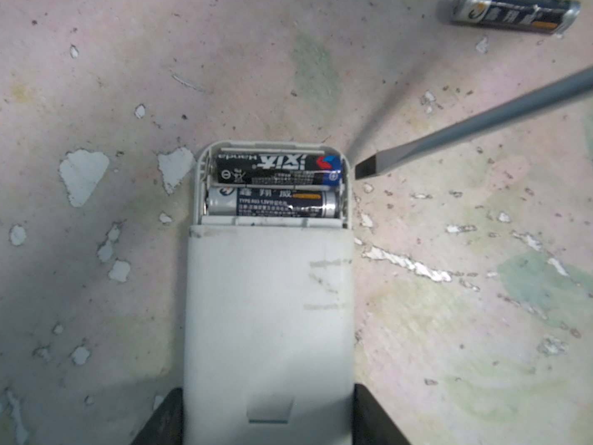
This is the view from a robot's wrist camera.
**Question:** the black battery at pixel (261, 168) less than 4 centimeters from the end effector fingertips
**Answer:** No.

